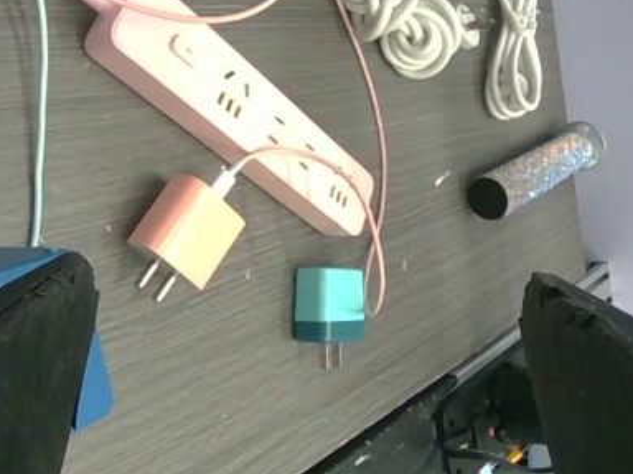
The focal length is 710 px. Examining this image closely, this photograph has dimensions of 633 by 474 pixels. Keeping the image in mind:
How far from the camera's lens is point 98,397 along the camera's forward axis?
24.2 centimetres

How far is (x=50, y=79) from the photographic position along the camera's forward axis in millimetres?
321

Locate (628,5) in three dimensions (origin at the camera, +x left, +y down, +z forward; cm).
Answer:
(-34.5, -25.5, 76.3)

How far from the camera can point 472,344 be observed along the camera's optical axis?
1.993 ft

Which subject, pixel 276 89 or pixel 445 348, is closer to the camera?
pixel 276 89

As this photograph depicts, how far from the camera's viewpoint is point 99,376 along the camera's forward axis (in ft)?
0.80

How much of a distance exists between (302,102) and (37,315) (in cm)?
35.2

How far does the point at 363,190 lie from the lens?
17.83 inches

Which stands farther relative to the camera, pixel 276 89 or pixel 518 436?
pixel 518 436

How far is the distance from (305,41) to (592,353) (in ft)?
1.24

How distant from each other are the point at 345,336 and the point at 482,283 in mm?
227

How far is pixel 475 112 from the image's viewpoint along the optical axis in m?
0.62

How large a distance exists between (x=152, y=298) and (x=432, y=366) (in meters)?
0.28

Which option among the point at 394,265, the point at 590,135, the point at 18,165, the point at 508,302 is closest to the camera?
the point at 18,165

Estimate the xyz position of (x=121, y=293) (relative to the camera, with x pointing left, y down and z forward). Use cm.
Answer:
(9.5, 2.7, 35.0)

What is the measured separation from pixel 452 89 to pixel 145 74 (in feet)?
1.08

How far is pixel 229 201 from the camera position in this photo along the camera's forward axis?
403 millimetres

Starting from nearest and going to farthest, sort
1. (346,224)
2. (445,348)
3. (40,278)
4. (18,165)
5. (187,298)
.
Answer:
(40,278), (18,165), (187,298), (346,224), (445,348)

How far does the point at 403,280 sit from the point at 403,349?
0.165 ft

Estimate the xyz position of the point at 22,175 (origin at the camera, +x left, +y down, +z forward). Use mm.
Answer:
(129, -27, 311)

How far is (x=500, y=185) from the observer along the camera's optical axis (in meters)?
0.59

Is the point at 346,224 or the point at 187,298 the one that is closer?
the point at 187,298

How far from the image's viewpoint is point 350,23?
0.49 m
